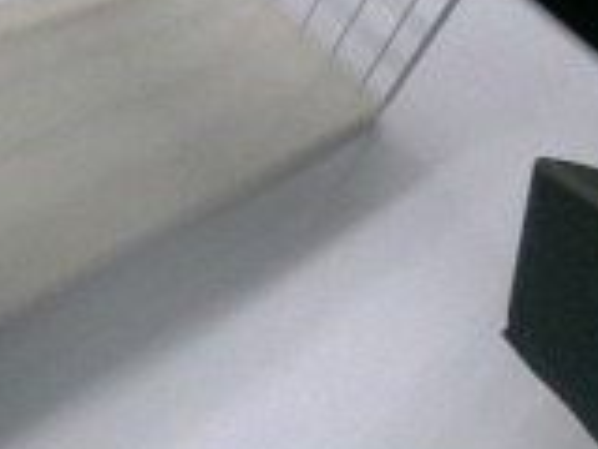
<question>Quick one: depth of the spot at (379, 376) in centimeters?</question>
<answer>37</answer>
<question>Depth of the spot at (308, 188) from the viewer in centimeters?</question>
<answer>42</answer>
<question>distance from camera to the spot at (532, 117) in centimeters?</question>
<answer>55</answer>
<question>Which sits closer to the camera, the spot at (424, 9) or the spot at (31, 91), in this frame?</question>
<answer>spot at (31, 91)</answer>
